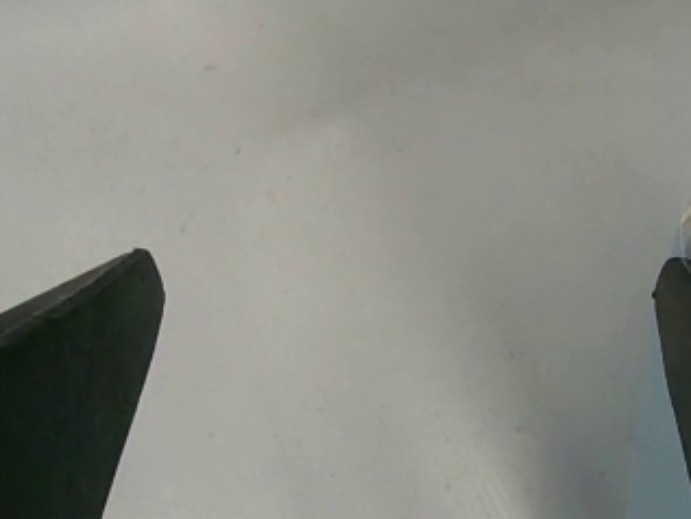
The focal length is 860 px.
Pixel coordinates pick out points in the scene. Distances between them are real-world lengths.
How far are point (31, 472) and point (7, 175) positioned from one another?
46.8 centimetres

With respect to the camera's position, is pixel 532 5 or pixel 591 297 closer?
pixel 591 297

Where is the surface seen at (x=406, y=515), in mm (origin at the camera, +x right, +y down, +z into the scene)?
(32, 129, 444)

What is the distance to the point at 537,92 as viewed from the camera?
525 millimetres

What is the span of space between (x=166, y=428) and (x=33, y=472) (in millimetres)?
372

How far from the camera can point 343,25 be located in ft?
1.835

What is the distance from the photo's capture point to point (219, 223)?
20.31 inches

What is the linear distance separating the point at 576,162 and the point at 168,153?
0.250m

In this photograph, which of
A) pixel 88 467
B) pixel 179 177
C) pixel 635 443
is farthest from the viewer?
pixel 179 177

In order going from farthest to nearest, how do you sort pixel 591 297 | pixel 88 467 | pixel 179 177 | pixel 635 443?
pixel 179 177, pixel 591 297, pixel 635 443, pixel 88 467

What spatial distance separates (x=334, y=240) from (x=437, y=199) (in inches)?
2.57

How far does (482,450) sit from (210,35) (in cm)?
31.7

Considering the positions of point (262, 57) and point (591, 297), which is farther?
point (262, 57)

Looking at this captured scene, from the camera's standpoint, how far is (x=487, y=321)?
47.6cm

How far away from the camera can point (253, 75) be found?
1.811 ft

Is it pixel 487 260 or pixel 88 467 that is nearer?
pixel 88 467

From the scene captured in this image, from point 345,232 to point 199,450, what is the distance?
0.469 ft

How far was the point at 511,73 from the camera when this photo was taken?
0.532 metres

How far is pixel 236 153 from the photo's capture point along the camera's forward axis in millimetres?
532

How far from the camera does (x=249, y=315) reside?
0.493 m

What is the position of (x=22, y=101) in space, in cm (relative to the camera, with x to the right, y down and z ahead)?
(-20.5, -10.2, 56.3)

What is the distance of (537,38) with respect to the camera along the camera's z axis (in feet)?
1.772

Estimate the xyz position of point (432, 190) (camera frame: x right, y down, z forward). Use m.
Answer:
(0.053, -0.041, 0.508)
